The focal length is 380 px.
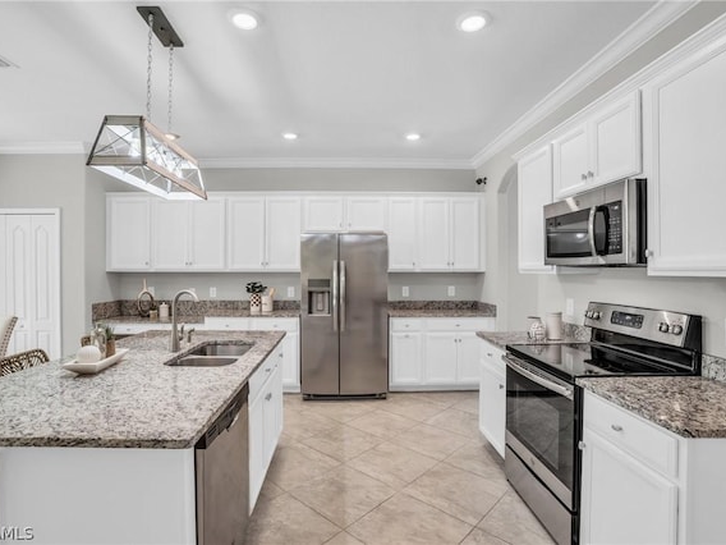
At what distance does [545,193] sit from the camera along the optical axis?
9.03 feet

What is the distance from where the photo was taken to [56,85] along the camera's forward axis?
2815mm

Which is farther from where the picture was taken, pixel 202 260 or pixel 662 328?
pixel 202 260

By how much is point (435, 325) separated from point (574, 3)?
3.13 m

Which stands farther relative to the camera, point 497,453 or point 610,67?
point 497,453

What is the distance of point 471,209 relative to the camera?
464cm

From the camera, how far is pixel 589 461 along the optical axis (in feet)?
5.68

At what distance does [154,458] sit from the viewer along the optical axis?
1.17 meters

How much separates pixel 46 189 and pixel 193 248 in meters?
1.68

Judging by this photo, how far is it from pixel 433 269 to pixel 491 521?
288 centimetres

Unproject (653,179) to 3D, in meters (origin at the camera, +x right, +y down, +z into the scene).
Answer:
(1.38, -0.44, 1.85)

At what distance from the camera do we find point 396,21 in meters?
2.12

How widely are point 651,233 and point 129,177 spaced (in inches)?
109

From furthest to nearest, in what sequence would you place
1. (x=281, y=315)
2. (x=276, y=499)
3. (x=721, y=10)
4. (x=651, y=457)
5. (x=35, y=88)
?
1. (x=281, y=315)
2. (x=35, y=88)
3. (x=276, y=499)
4. (x=721, y=10)
5. (x=651, y=457)

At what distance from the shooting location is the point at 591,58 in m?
2.52

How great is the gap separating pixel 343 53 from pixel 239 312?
311 centimetres

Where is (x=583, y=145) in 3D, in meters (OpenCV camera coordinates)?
(1.34, -0.78, 2.35)

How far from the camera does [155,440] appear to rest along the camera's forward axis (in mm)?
1115

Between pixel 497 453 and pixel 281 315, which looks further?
pixel 281 315

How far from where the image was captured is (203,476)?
4.16 feet

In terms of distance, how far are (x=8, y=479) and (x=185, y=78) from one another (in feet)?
8.51

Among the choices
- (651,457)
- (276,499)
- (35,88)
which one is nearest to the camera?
(651,457)

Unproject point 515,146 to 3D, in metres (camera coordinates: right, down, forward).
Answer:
(1.52, -1.26, 3.83)
